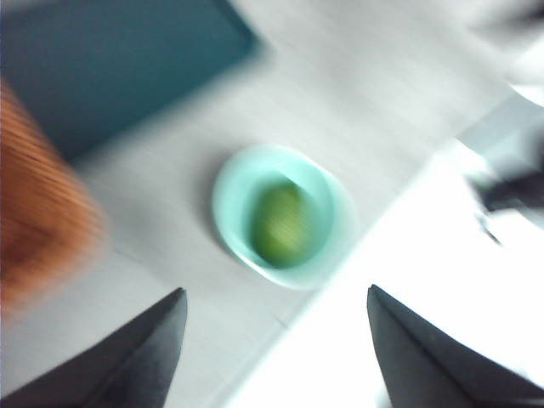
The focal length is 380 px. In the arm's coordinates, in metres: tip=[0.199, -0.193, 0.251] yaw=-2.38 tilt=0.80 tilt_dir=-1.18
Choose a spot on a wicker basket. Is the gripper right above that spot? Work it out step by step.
Wicker basket: pixel (52, 229)
Going straight down, the gripper lands at: (183, 334)
Offset right in the picture ≈ -0.107 m
Offset up in the picture ≈ 0.072 m
Picture right, in the arm's axes = (cos(yaw), sin(yaw)) = (cos(-2.38), sin(-2.38)) = (-0.724, -0.690)
Picture up, in the arm's axes = (-sin(yaw), cos(yaw)) = (0.690, -0.724)
Move = offset right × picture right + offset up × picture up = -0.107 × (-0.724, -0.690) + 0.072 × (0.690, -0.724) = (0.127, 0.022) m
Goal = tip + move = (0.199, -0.193) + (0.127, 0.022) = (0.326, -0.171) m
Length of the move = √(0.127² + 0.022²) = 0.129 m
Lined up (within 0.02 m)? 0.129 ≥ 0.02, so no
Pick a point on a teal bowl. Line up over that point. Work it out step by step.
Teal bowl: pixel (316, 182)
Going straight down, the gripper lands at: (183, 334)
Offset right in the picture ≈ 0.113 m
Offset up in the picture ≈ 0.141 m
Picture right, in the arm's axes = (cos(yaw), sin(yaw)) = (cos(-2.38), sin(-2.38)) = (-0.724, -0.690)
Picture up, in the arm's axes = (-sin(yaw), cos(yaw)) = (0.690, -0.724)
Move = offset right × picture right + offset up × picture up = 0.113 × (-0.724, -0.690) + 0.141 × (0.690, -0.724) = (0.015, -0.180) m
Goal = tip + move = (0.199, -0.193) + (0.015, -0.180) = (0.214, -0.373) m
Length of the move = √(0.015² + (-0.180)²) = 0.181 m
Lined up before moving (within 0.02 m)? 0.181 ≥ 0.02, so no
